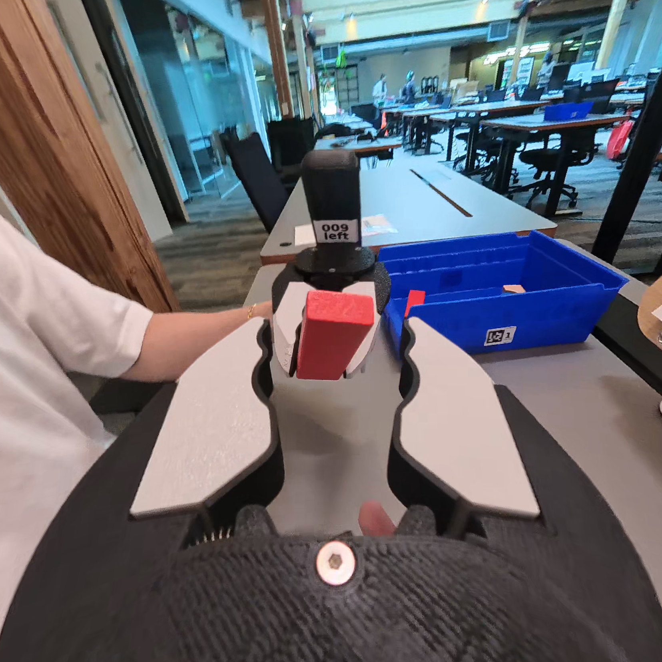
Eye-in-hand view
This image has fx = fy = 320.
- Let me know the depth of pixel column 501, row 326. Measure in inches. Digits only.
= 17.2
- Say how much deeper pixel column 539, row 178 sits than pixel column 264, row 264. Measure in inches. Digits only.
= 106.6
- What's the front-to-back distance from pixel column 523, row 443 to pixel column 574, row 208, relative to the camera in inches? Digits only.
= 121.9
- Could you estimate how far pixel column 61, row 58 is from the camera in inches? Digits only.
= 26.2
- Can you measure pixel column 264, row 264 to pixel column 499, row 284 in inches? Digits only.
= 22.1
- What depth would a depth sensor at the camera report for pixel column 499, row 284 in inches? Digits only.
= 24.3
